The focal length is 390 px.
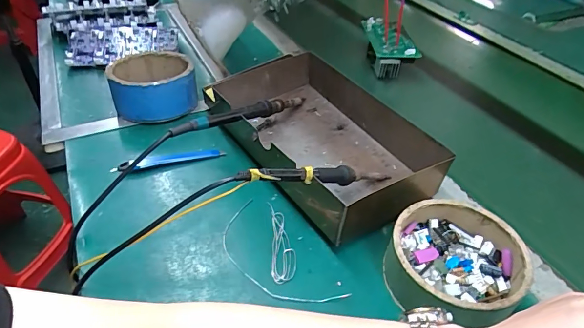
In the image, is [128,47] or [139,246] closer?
[139,246]

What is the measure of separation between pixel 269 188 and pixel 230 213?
59 millimetres

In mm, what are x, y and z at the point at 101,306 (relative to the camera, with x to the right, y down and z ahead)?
(-126, 94, 258)

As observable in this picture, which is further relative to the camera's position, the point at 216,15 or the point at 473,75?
the point at 473,75

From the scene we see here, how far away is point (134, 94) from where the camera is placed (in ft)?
1.794

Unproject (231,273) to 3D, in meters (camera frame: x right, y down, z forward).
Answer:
(-0.060, 0.108, 0.386)

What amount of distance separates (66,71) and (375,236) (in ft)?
1.936

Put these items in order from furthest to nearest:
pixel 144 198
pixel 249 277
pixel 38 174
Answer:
1. pixel 38 174
2. pixel 144 198
3. pixel 249 277

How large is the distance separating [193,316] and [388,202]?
232 millimetres

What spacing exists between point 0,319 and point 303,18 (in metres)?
0.904

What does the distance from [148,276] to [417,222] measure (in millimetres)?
276

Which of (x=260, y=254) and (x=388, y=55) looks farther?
(x=388, y=55)

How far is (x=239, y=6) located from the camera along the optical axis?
57.8 centimetres

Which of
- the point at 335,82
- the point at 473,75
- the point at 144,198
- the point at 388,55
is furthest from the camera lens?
the point at 473,75

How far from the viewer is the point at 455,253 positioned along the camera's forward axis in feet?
1.253

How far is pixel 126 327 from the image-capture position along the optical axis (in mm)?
258

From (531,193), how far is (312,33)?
0.717 metres

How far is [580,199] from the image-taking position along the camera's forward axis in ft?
1.591

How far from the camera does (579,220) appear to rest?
47.4 cm

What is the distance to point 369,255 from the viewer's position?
0.408 meters

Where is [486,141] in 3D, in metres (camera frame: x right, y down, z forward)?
(0.286, -0.033, 0.574)

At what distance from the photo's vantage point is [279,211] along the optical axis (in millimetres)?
451

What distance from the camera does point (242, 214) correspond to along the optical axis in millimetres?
444
